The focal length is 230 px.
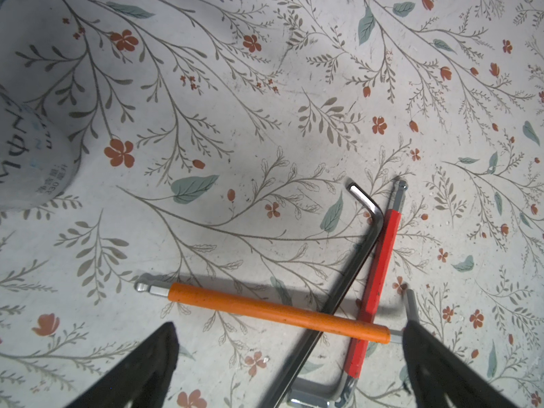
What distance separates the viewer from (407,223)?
202 mm

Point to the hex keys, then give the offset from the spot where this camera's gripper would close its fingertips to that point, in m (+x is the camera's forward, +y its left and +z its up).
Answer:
[379,269], offset (0.088, -0.082, 0.001)

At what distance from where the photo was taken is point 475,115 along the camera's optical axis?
0.230 meters

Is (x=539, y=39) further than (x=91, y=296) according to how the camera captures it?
Yes

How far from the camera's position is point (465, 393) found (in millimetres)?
58

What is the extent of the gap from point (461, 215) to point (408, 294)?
0.097 metres

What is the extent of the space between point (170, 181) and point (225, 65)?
0.310ft

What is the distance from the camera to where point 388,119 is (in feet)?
0.682

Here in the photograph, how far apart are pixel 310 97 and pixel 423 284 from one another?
0.612 feet

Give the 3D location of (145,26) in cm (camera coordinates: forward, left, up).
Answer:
(17.4, 9.1, 12.0)

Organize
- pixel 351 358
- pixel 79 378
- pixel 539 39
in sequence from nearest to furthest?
1. pixel 79 378
2. pixel 351 358
3. pixel 539 39

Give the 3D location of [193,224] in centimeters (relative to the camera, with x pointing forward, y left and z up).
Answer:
(16.8, 5.4, -1.4)

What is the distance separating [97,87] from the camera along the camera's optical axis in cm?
16.5

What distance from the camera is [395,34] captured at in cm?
21.9

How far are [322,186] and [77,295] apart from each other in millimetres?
179

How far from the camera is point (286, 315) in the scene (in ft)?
0.515

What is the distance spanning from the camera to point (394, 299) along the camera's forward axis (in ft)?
0.631
